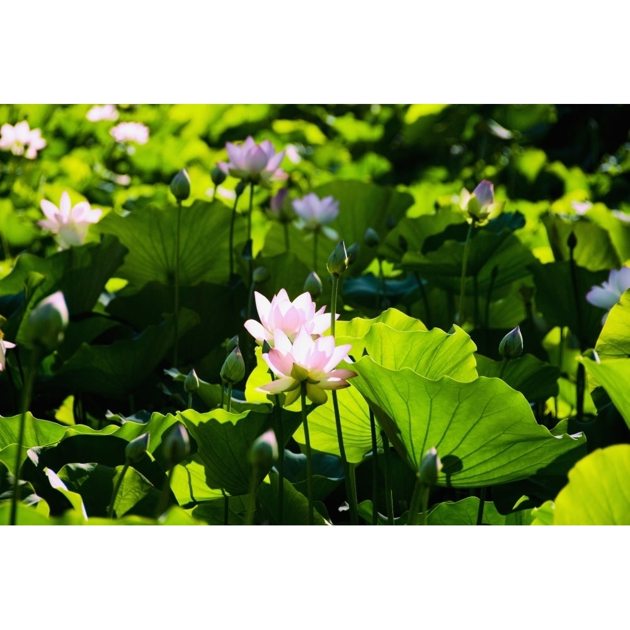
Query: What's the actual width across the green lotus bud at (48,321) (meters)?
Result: Approximately 0.06 meters
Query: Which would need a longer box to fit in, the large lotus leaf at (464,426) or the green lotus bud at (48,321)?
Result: The large lotus leaf
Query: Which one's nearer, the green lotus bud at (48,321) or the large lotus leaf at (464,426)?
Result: The green lotus bud
